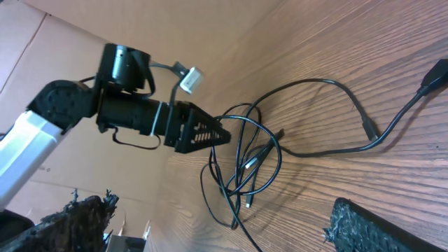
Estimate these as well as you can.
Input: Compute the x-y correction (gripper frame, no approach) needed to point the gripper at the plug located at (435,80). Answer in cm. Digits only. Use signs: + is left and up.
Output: -19.6, 2.1
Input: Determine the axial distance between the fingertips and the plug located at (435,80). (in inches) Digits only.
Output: 5.4
